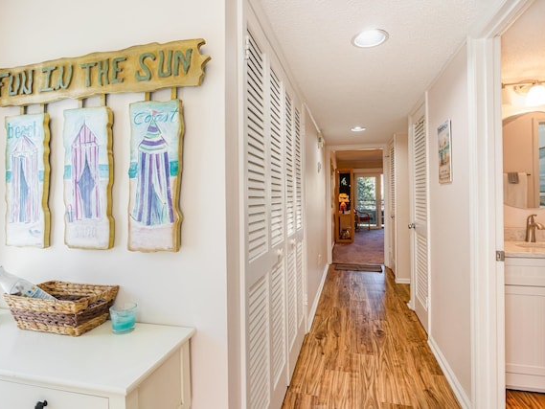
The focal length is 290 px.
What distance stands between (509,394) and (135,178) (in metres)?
2.55

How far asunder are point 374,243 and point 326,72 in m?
6.57

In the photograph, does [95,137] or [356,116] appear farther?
[356,116]

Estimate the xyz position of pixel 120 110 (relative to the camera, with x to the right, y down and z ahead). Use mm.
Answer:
(-610, -376, 1179)

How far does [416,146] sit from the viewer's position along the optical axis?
9.97 feet

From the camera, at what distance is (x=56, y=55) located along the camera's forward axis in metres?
1.28

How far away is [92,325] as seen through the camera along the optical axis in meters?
1.09

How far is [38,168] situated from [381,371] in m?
2.44

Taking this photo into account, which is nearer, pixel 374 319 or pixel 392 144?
pixel 374 319

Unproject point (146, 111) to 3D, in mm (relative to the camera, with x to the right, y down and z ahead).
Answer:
(-480, -354, 1117)

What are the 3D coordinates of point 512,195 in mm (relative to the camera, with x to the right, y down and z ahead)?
(1902, -68, 2265)

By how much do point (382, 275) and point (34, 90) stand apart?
15.6 ft

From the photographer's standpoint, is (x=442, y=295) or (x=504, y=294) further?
(x=442, y=295)

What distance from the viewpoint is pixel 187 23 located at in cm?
110

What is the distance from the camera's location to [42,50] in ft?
4.26

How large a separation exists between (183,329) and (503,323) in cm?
167

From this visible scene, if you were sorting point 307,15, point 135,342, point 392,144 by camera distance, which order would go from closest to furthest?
point 135,342 → point 307,15 → point 392,144

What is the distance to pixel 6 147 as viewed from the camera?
1.34 metres

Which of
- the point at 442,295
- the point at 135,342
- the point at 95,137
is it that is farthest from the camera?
the point at 442,295

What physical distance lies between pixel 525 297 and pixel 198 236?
2.04 m

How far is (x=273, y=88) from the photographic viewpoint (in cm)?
171

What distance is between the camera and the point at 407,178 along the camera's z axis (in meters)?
4.30

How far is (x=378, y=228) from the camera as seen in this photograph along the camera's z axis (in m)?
11.1
